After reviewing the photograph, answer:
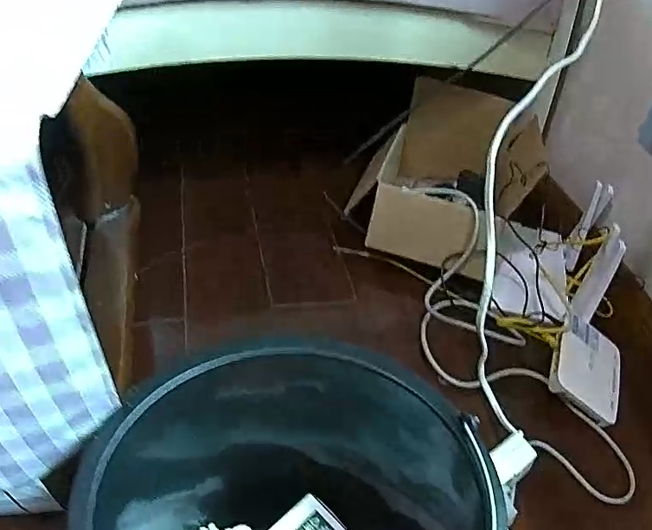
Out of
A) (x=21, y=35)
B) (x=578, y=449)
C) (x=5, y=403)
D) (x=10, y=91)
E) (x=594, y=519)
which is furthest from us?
(x=578, y=449)

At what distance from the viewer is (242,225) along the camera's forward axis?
2.792ft

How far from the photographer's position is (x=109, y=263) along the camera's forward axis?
63.0 cm

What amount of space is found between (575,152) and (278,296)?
0.599 meters

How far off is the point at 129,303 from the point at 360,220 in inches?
16.33

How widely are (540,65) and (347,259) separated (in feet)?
1.661

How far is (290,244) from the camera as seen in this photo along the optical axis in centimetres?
82.4

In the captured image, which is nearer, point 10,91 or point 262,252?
point 10,91

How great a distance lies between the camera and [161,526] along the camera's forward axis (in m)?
0.352

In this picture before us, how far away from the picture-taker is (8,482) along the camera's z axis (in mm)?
282

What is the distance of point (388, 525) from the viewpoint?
0.377 metres

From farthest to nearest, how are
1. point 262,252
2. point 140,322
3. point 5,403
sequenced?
point 262,252 > point 140,322 > point 5,403

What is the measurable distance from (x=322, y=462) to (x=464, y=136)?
2.330 feet

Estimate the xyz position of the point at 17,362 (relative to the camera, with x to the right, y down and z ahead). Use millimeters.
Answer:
(-145, 40, 218)

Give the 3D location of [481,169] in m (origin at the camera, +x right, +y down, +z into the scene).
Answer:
(0.284, -0.184, 0.945)

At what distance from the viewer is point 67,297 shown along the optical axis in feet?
0.667

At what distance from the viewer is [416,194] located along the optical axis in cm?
76.3

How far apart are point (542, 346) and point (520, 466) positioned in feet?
0.827

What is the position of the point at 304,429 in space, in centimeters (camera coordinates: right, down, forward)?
(-1.5, 12.1, 38.0)

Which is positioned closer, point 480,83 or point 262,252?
point 262,252

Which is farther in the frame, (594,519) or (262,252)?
(262,252)

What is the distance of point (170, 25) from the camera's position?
26.95 inches

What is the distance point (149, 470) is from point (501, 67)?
2.730 feet
